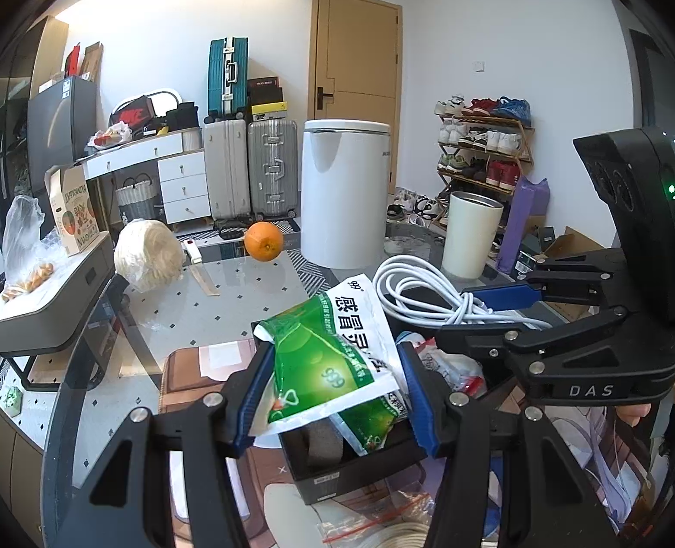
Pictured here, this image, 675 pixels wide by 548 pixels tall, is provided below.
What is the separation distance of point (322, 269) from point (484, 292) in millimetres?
285

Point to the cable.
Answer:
[424,289]

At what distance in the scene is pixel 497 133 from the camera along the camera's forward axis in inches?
46.37

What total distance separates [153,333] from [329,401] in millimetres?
288

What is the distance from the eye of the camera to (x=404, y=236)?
21.67 inches

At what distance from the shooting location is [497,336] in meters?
0.119

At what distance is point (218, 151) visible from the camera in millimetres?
1520

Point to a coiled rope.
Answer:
(399, 537)

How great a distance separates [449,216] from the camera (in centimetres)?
36.9

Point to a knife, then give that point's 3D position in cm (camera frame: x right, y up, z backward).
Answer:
[199, 268], at (-22.7, 1.0, -39.7)

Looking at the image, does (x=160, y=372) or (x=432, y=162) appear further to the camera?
(x=432, y=162)

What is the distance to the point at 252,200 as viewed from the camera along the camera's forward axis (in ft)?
5.910

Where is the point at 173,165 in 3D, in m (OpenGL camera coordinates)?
(-1.111, 0.744, -1.447)

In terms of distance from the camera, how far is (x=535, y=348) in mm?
92

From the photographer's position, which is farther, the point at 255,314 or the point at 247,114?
the point at 247,114

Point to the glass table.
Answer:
(234,302)

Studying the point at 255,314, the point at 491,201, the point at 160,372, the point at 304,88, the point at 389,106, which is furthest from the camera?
the point at 389,106

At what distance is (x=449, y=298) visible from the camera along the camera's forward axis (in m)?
0.158

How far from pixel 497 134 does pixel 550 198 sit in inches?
19.43

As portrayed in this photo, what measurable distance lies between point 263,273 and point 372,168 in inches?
8.78

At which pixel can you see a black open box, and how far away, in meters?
(359, 466), 0.106 meters

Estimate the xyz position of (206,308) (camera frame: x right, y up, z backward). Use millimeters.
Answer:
(-168, -44, -311)

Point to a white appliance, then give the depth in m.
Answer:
[344, 199], 0.367 m
